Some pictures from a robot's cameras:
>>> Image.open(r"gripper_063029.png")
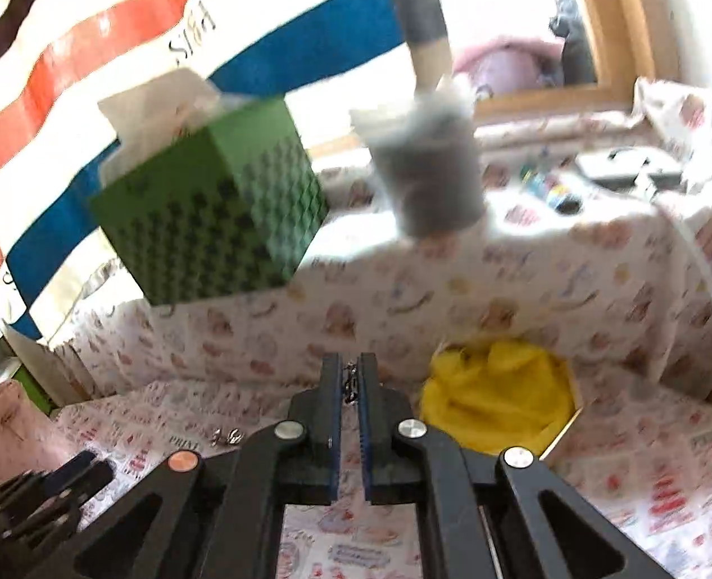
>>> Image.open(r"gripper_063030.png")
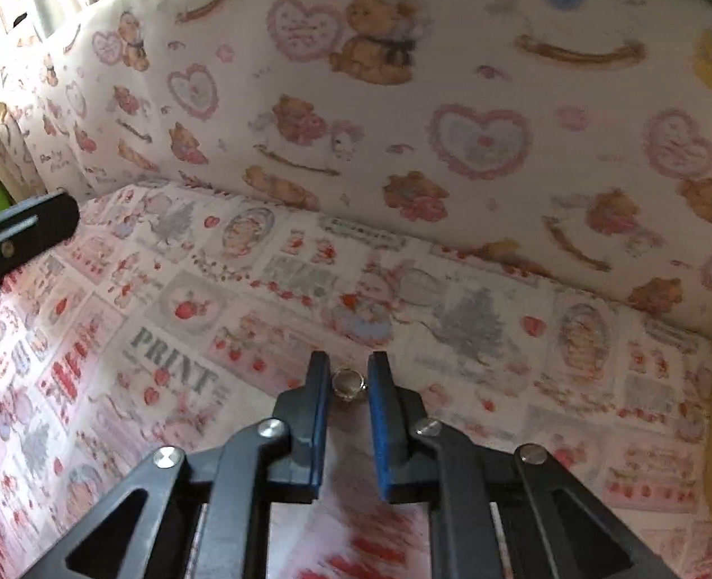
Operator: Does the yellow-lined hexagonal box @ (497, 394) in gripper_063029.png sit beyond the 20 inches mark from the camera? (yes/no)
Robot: no
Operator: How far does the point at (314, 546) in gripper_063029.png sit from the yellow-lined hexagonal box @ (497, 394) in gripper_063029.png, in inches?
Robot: 7.3
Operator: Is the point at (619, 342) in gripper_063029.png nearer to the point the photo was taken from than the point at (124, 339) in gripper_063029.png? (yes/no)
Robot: yes
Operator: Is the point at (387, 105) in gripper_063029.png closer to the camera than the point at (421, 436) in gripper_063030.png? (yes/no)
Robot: no
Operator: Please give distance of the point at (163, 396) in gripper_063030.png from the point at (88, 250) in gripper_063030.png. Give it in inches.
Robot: 5.7
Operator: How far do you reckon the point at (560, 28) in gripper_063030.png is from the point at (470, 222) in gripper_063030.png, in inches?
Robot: 3.6
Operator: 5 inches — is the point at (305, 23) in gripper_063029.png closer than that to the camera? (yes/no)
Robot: no
